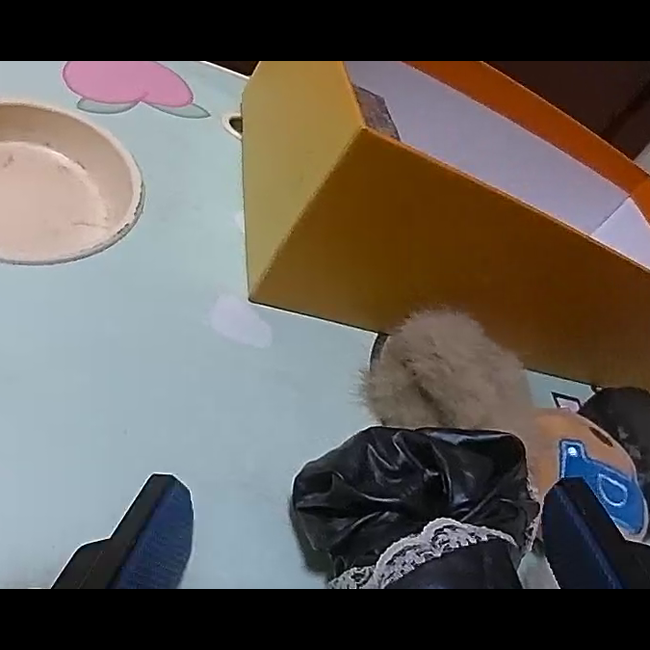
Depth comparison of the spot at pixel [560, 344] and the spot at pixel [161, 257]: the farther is the spot at pixel [560, 344].
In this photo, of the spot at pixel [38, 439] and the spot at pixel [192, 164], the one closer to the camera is the spot at pixel [38, 439].
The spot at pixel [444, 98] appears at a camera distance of 0.26 meters.
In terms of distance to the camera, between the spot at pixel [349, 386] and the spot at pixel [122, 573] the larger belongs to the spot at pixel [349, 386].
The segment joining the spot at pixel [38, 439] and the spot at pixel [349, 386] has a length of 0.09 meters.
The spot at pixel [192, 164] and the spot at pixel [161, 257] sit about 0.05 meters from each other.
